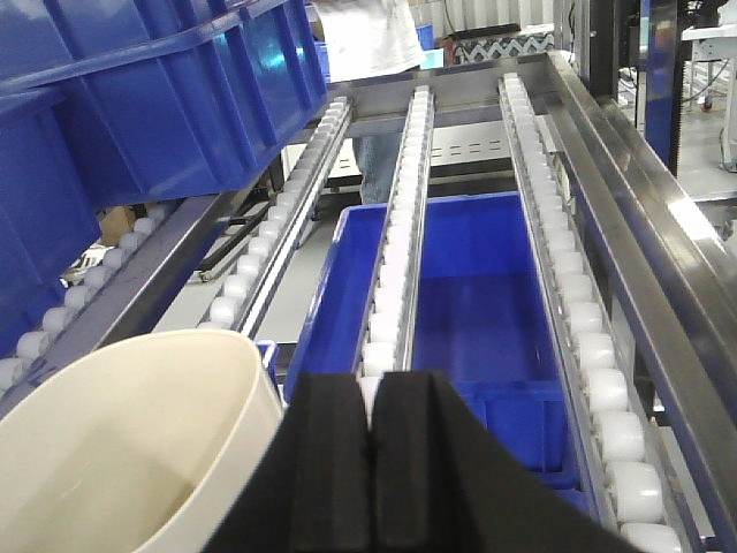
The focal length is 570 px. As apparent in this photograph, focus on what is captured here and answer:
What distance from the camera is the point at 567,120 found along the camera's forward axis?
0.79m

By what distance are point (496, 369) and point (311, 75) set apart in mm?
523

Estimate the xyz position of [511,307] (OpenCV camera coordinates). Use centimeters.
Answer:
(24.9, 8.2, 98.9)

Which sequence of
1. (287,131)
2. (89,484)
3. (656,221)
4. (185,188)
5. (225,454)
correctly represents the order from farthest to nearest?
1. (287,131)
2. (185,188)
3. (656,221)
4. (89,484)
5. (225,454)

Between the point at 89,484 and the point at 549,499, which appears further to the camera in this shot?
the point at 89,484

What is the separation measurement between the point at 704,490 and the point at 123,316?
42.9cm

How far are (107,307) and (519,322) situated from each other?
2.187ft

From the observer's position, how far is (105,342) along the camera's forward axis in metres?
0.46

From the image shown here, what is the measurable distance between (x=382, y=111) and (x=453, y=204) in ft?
0.70

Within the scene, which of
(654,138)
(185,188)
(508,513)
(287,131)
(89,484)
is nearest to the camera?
(508,513)

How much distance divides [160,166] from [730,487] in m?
0.59

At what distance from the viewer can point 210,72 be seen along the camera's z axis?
60.5 cm

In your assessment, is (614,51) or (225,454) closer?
(225,454)

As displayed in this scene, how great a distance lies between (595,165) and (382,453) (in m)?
0.60

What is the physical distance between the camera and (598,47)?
0.81 meters

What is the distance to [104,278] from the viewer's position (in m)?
0.60

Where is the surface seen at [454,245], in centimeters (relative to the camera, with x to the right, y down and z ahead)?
(16.2, -2.5, 106.9)

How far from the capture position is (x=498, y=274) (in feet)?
3.54

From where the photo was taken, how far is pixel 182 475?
0.31 metres

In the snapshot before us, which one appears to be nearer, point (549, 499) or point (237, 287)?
point (549, 499)

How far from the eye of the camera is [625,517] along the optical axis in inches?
11.78

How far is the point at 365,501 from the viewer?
0.256 feet

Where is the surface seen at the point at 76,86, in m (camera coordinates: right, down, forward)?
(-0.304, -0.181, 0.603)
